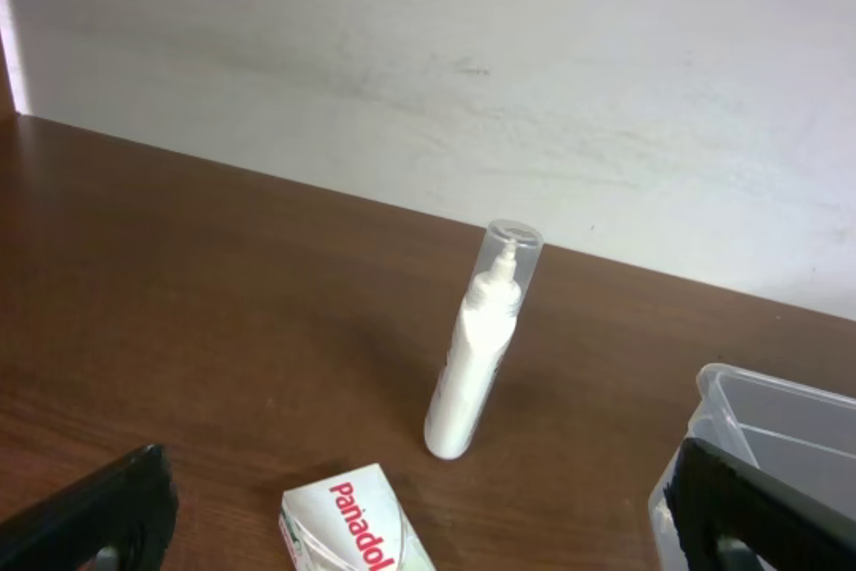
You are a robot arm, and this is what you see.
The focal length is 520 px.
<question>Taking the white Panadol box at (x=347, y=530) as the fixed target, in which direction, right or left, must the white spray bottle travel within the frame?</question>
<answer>left</answer>
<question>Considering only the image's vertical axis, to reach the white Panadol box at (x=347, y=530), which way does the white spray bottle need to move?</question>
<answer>down</answer>
